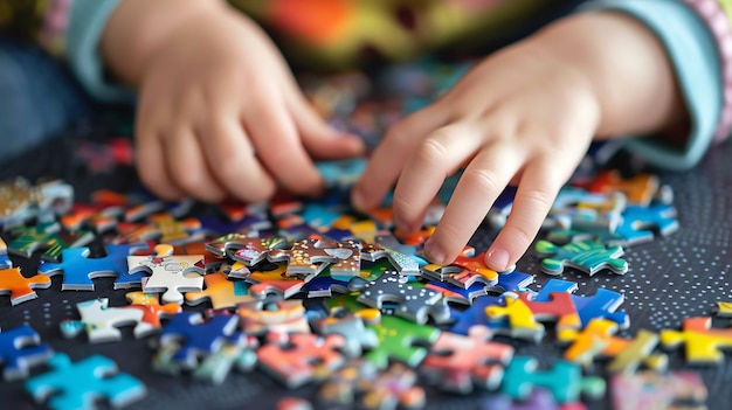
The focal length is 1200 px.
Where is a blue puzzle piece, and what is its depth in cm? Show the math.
Position in the image: (95, 268)
Edges: (39, 270), (144, 272)
Apparent span = √((144 - 39)² + (272 - 270)²) = 105 px
True span ≈ 3.3 cm
Depth = focal length · true span / apparent span = 1200 · 3.3 / 105 = 37.7 cm
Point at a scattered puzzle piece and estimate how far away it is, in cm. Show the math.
Position in the image: (549, 380)
Edges: (504, 375), (603, 387)
Apparent span = √((603 - 504)² + (387 - 375)²) = 100 px
True span ≈ 2.6 cm
Depth = focal length · true span / apparent span = 1200 · 2.6 / 100 = 31.2 cm
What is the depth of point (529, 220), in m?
0.37
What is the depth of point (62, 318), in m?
0.35
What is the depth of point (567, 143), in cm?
40.1
